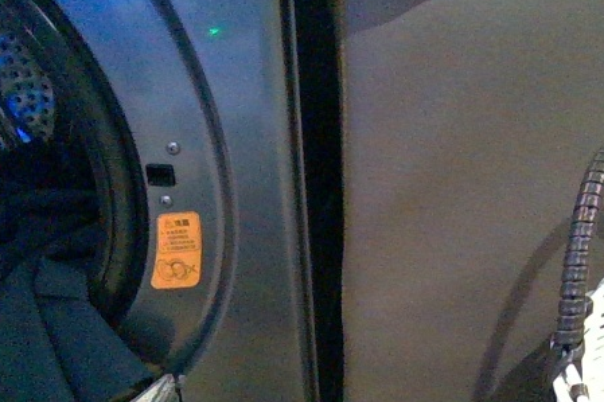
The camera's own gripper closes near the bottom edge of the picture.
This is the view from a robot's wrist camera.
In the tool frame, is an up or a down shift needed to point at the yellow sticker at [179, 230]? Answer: down
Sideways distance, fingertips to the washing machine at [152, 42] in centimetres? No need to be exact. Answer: left 12
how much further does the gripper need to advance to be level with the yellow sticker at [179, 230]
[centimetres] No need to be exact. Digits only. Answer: 26
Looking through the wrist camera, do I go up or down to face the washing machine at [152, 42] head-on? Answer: up
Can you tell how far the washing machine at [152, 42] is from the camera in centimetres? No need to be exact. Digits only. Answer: 31
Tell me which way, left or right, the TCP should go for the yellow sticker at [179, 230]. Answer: left
